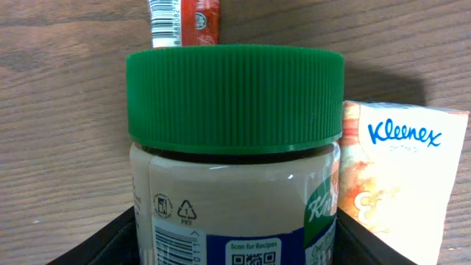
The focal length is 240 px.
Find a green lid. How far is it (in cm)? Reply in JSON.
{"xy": [228, 99], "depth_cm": 5.4}
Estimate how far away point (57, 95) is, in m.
0.127
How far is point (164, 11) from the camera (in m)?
0.109
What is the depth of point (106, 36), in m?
0.122
